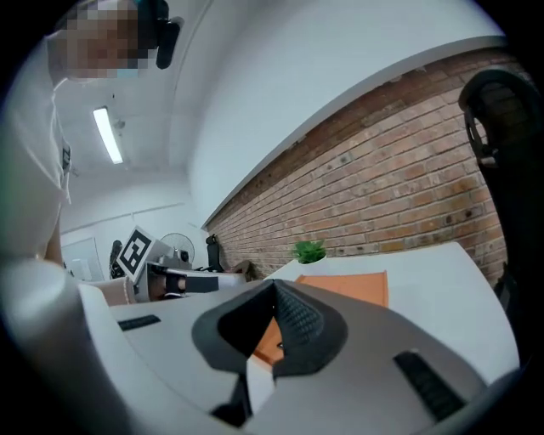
Operator: Tell me by how much the spot at pixel (193,230) is farther from the camera than the spot at pixel (321,204).
Robot: Approximately 2.05 m.
Operator: Tell me by how much the spot at pixel (214,222) is farther from the camera than the spot at pixel (278,267).
Robot: Approximately 1.16 m.
Operator: Tell me by how much the spot at pixel (194,255) is farther from the camera than the spot at pixel (222,152).
Robot: Approximately 1.39 m.
Operator: Checking: how far is the spot at pixel (285,262) from my camera right now?
Robot: Approximately 1.09 m.
Operator: Give me the direct distance from the spot at pixel (321,204) to the spot at pixel (214,222).
Robot: Approximately 2.13 m.
